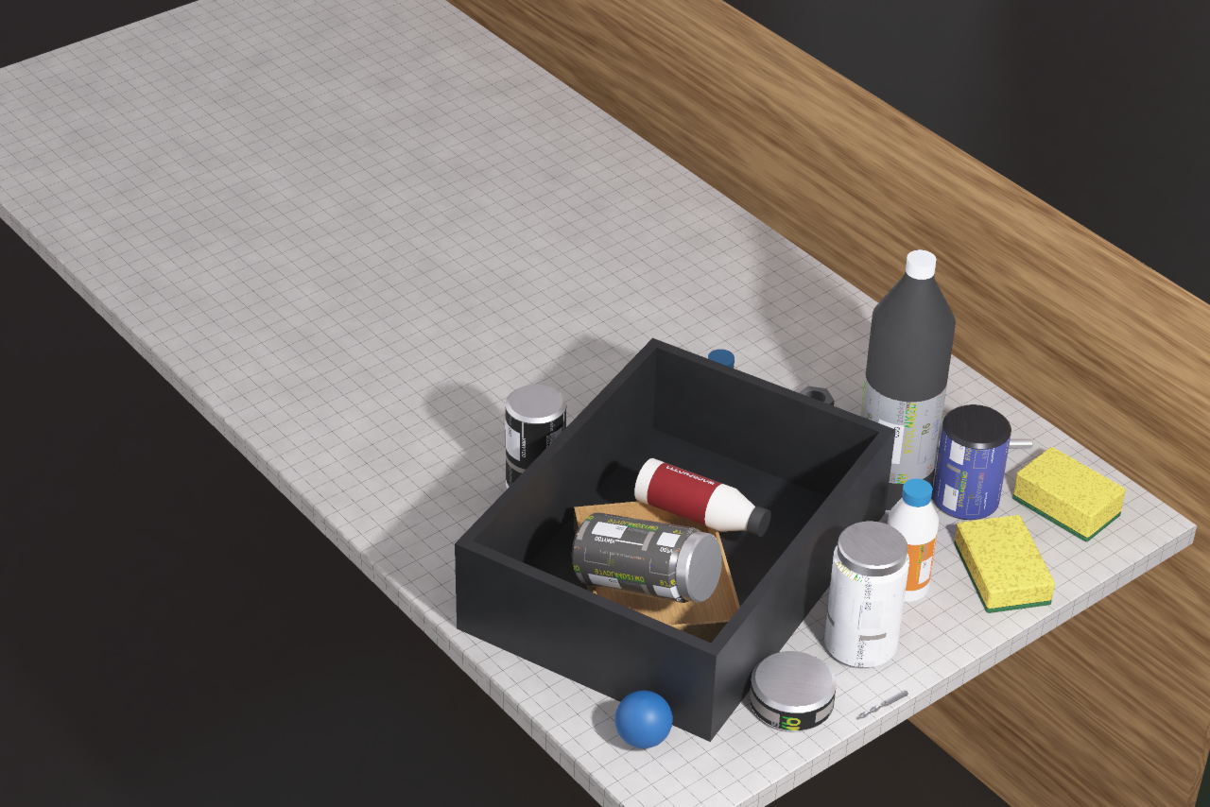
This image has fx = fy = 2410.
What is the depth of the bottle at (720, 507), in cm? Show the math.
Actual size ≈ 14.9 cm
Endpoints: (638, 476), (768, 525)
Size in the image = √((768 - 638)² + (525 - 476)²) = 139 px
Depth = focal length · actual size / size in the image = 2410 · 14.9 / 139 = 258.3 cm
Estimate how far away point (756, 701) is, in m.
2.395
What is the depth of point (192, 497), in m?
3.800
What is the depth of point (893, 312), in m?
2.511
